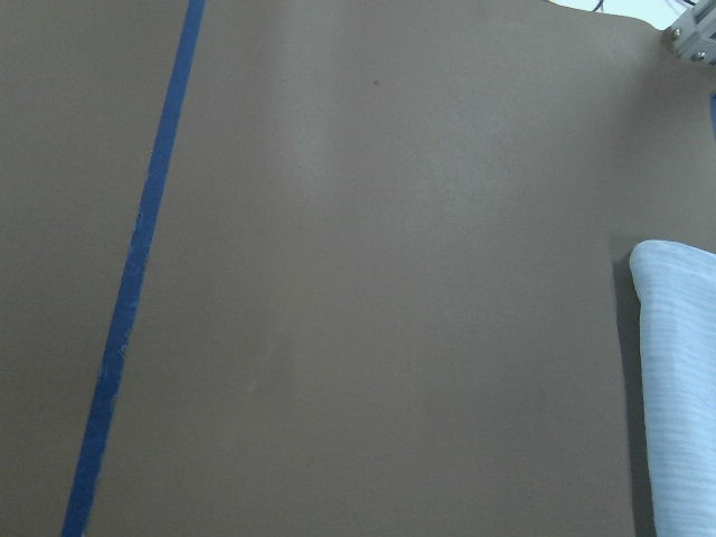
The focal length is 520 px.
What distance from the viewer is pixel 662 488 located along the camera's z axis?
0.919 feet

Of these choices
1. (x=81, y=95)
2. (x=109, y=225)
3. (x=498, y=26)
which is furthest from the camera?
(x=498, y=26)

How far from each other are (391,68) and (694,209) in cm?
23.5

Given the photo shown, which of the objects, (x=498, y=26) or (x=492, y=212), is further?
(x=498, y=26)

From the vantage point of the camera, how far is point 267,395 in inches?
10.10

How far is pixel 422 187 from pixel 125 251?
173 mm

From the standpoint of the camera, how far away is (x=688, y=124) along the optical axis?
1.302ft

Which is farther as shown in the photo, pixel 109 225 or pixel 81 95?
pixel 81 95

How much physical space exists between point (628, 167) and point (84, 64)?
357 millimetres

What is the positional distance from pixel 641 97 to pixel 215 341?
35.9cm

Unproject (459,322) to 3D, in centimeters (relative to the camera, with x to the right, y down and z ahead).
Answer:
(5.7, 2.9, 29.4)

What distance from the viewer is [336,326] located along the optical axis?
27.7 cm

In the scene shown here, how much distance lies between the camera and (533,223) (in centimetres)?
33.1

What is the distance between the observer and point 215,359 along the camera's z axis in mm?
257

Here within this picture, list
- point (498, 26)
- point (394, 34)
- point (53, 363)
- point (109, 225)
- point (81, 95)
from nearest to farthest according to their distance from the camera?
1. point (53, 363)
2. point (109, 225)
3. point (81, 95)
4. point (394, 34)
5. point (498, 26)

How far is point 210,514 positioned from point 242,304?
3.89 inches

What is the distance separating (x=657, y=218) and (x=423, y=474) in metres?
0.241

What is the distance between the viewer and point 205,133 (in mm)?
300

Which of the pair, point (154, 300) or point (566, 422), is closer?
point (154, 300)

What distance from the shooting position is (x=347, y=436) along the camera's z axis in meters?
0.258

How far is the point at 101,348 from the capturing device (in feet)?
0.809

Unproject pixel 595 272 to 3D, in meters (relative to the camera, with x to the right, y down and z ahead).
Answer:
(0.150, 0.000, 0.328)

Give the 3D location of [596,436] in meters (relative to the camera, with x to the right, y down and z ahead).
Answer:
(0.132, 0.092, 0.288)
